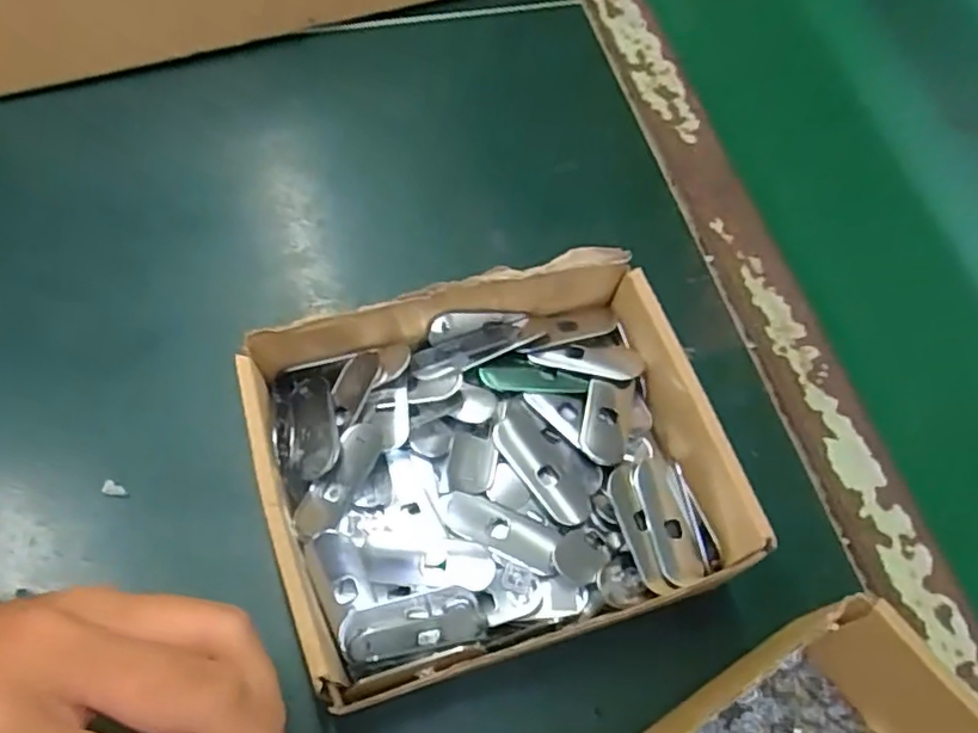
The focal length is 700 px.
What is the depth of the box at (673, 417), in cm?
27.7
